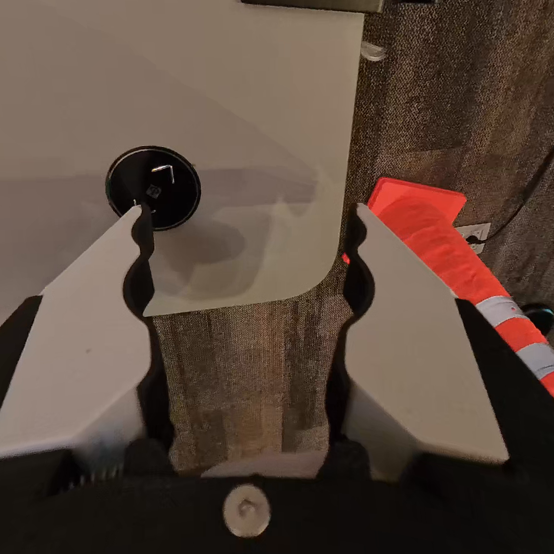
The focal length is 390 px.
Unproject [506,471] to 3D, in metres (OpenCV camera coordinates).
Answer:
(0.034, 0.028, 0.064)

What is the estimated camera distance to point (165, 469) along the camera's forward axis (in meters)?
0.06

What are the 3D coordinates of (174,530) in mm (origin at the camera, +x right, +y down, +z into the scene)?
(-13, 31, 50)

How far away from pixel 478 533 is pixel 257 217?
0.14 metres

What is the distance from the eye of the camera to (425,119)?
3.402 ft

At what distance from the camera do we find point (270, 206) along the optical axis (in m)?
0.18

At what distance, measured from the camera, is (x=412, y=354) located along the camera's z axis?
0.263 feet

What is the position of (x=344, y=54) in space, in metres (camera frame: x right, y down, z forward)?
(0.027, -0.091, 0.153)

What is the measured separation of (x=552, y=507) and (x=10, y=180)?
0.18m

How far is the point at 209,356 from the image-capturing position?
4.670 feet

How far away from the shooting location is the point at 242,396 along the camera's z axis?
5.267 ft

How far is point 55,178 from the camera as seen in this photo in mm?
145

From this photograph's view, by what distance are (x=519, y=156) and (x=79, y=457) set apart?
1389mm

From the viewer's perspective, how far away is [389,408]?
0.07 meters

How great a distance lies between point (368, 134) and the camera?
102.8cm
